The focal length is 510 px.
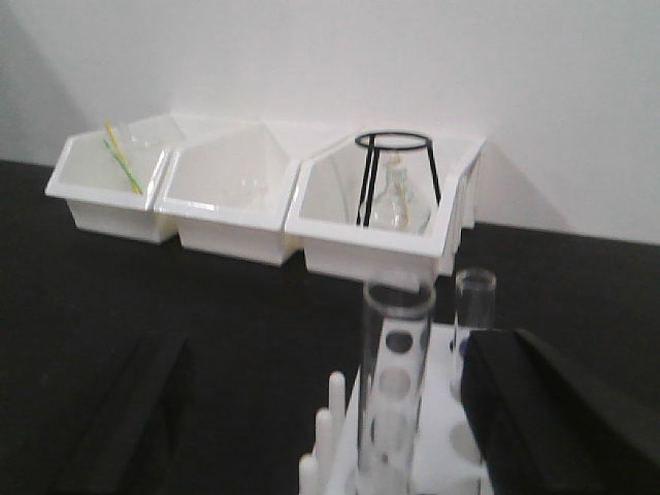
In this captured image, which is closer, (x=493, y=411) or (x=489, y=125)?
(x=493, y=411)

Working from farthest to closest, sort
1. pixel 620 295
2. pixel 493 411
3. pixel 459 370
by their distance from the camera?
pixel 620 295 > pixel 459 370 > pixel 493 411

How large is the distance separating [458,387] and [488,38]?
0.464 m

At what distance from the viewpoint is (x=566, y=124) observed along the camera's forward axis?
581 millimetres

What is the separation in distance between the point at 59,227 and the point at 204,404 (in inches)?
16.20

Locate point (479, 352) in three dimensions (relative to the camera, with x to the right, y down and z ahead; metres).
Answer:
(0.029, 0.023, 0.099)

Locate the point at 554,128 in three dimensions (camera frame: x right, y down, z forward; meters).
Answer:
(0.255, -0.118, 0.587)

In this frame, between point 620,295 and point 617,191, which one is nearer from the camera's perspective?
point 620,295

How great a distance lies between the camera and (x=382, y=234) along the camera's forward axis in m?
0.462

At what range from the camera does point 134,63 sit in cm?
77.9

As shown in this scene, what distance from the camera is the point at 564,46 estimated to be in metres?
0.556

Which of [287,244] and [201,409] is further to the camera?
[287,244]

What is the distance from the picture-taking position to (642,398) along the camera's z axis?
1.169ft

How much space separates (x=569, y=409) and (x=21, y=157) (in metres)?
1.074

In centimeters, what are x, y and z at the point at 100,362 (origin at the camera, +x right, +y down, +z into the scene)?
(-17.7, 10.1, 39.5)

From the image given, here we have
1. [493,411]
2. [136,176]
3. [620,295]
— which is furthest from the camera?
[136,176]

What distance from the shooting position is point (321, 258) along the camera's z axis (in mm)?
513

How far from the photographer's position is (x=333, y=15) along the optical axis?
25.12 inches

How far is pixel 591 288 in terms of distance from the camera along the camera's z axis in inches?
19.74

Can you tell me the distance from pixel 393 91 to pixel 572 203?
0.835 ft

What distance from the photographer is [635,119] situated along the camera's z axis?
1.818ft

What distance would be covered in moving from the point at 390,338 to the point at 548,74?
21.06 inches

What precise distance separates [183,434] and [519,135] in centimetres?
48.6
